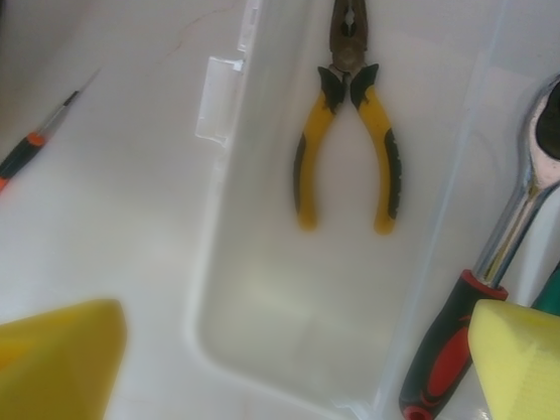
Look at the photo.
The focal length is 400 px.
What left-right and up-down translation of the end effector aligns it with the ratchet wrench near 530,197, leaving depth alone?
right 8 cm / up 0 cm
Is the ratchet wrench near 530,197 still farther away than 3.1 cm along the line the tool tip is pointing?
yes
